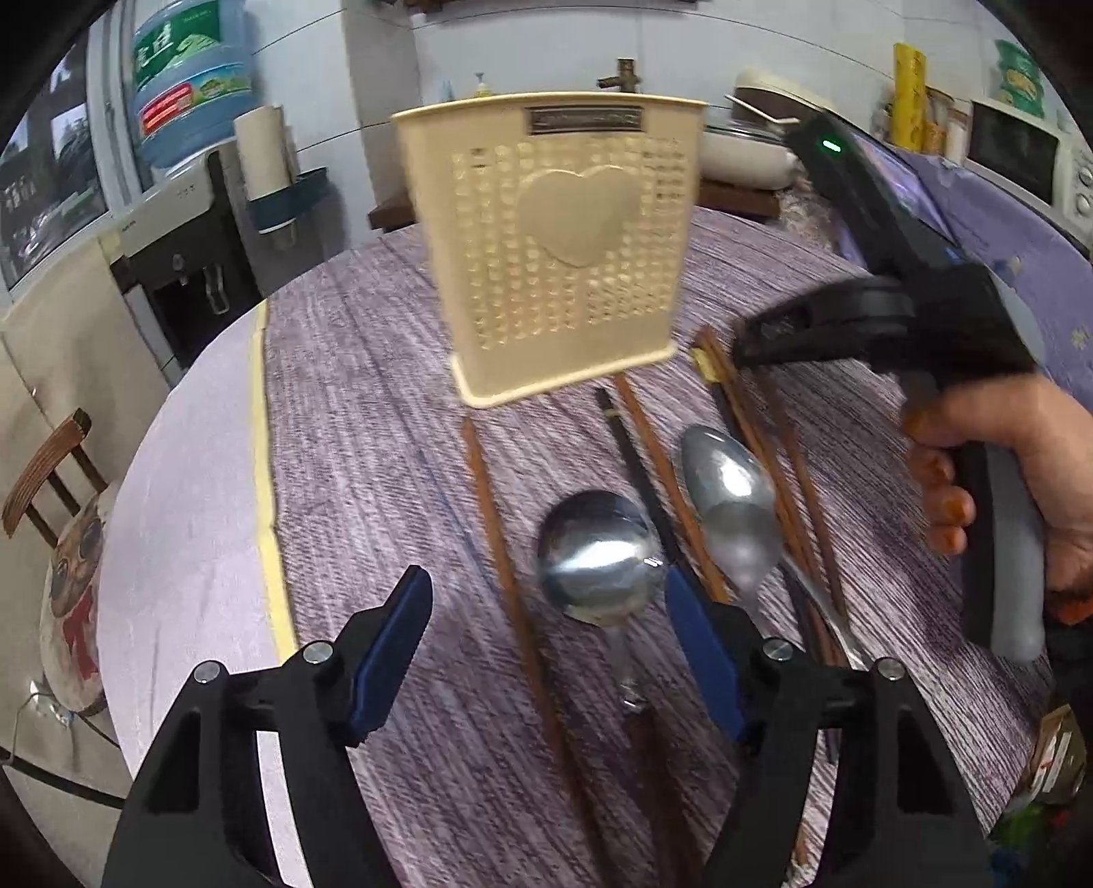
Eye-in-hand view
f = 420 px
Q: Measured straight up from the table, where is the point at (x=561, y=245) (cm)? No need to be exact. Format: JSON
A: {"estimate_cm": 8}
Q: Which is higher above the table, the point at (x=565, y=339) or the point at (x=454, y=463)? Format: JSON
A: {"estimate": "point at (x=565, y=339)"}
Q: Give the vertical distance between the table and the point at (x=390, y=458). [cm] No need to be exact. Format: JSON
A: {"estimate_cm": 0}
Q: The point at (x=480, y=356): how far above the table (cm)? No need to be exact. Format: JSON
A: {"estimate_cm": 3}
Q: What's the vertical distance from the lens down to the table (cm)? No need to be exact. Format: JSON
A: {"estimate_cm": 15}
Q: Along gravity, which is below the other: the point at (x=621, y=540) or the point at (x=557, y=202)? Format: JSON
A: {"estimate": "point at (x=621, y=540)"}
